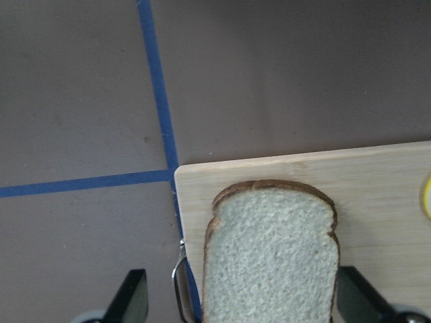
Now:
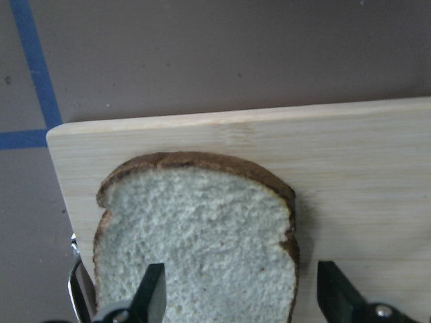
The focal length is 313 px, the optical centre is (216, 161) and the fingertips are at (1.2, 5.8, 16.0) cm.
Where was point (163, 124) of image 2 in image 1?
[251, 163]
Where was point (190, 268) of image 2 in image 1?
[269, 254]
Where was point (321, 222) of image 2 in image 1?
[350, 221]
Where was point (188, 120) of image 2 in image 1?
[266, 161]
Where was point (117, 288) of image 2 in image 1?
[218, 272]
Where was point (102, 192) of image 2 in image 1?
[216, 206]
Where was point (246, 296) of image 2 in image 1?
[306, 272]
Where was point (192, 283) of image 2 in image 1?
[269, 265]
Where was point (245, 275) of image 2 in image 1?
[305, 257]
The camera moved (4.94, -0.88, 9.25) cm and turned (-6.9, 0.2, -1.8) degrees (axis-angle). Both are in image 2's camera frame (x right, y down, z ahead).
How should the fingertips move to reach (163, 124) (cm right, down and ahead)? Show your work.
In image 1: (251, 163)
Lens distortion: small
Corrected for the turn = (251, 163) rotated by (6.9, -0.2, 1.8) degrees = (251, 126)
Shift in x = 251 − 163 = 88 px
Pixels from centre = 251 − 216 = 35 px
Depth = (focal length × move right − pixels from centre × move ahead) ÷ shift = (313 × 4.94 − 35 × 9.25) ÷ 88 = (1546.22 − 323.75) ÷ 88 = 1222.47 ÷ 88 = 13.9 cm
Right of the camera = (x − centre x) × depth ÷ focal length = (163 − 216) × 13.9 ÷ 313 = -2.4 cm
Down from the camera = (y − centre y) × depth ÷ focal length = (124 − 161) × 13.9 ÷ 313 = -1.6 cm
From the fingertips = (right, down, depth) − fingertips = (-2.4, -1.6, 13.9) − (1.2, 5.8, 16.0) = (-3.6, -7.4, -2.1) cm
Between the fingers? no
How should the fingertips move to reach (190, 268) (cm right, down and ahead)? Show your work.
In image 1: (269, 254)
Lens distortion: small
Corrected for the turn = (269, 254) rotated by (6.9, -0.2, 1.8) degrees = (264, 216)
Shift in x = 264 − 190 = 74 px
Pixels from centre = 264 − 216 = 48 px
Depth = (focal length × move right − pixels from centre × move ahead) ÷ shift = (313 × 4.94 − 48 × 9.25) ÷ 74 = (1546.22 − 444) ÷ 74 = 1102.22 ÷ 74 = 14.9 cm
Right of the camera = (x − centre x) × depth ÷ focal length = (190 − 216) × 14.9 ÷ 313 = -1.2 cm
Down from the camera = (y − centre y) × depth ÷ focal length = (268 − 161) × 14.9 ÷ 313 = 5.1 cm
From the fingertips = (right, down, depth) − fingertips = (-1.2, 5.1, 14.9) − (1.2, 5.8, 16.0) = (-2.4, -0.7, -1.1) cm
Between the fingers? maybe
